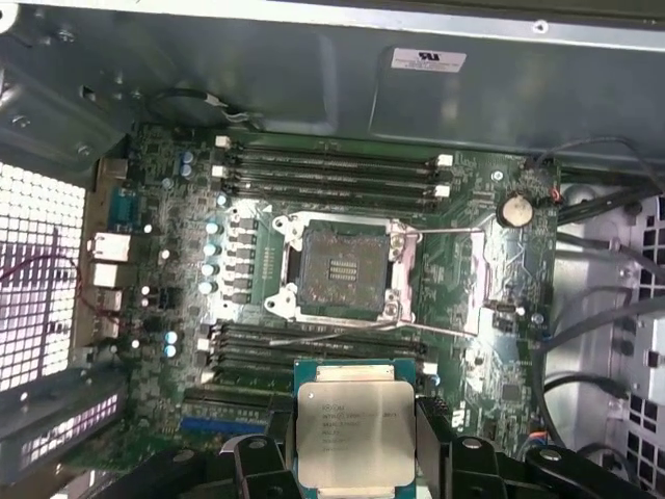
**Which object, the open motherboard socket located at (343, 270) or the cpu located at (353, 426), has more distance to the camera? Answer in a sentence.**
Of the open motherboard socket located at (343, 270) and the cpu located at (353, 426), the more remote from the camera is the open motherboard socket.

**Before I do anything, I need to know how wide the open motherboard socket located at (343, 270) is. (Unit: centimeters) No need to be exact. Answer in a sentence.**
The real-world width of the open motherboard socket located at (343, 270) is close to 9 cm.

